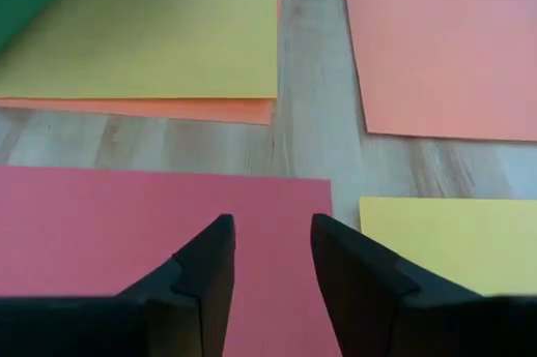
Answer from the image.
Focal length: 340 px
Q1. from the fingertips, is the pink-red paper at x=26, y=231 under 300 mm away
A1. Yes.

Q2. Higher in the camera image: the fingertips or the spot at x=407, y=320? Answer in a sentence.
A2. The fingertips are higher in the camera image.

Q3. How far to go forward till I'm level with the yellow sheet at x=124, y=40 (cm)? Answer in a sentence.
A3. The axial distance from the jaws to the yellow sheet at x=124, y=40 is 20.9 cm.

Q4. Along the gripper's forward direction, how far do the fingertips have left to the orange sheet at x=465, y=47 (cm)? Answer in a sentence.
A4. The along-axis distance from the fingertips to the orange sheet at x=465, y=47 works out to 19.2 cm.

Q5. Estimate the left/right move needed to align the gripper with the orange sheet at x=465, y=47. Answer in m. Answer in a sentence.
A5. Laterally, the orange sheet at x=465, y=47 lies away from the gripper tips by 0.167 m to the right.

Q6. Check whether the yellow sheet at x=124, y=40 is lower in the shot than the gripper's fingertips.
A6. No.

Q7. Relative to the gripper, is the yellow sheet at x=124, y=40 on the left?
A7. Yes.

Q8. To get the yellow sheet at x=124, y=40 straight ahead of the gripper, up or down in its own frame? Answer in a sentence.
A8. To aim directly at the yellow sheet at x=124, y=40, the end effector must shift, in its own frame, up.

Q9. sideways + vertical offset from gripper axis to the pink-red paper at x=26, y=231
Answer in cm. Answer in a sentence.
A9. The sideways and vertical offset from the gripper's axis to the pink-red paper at x=26, y=231 is 13.8 cm to the left and 4.2 cm down.

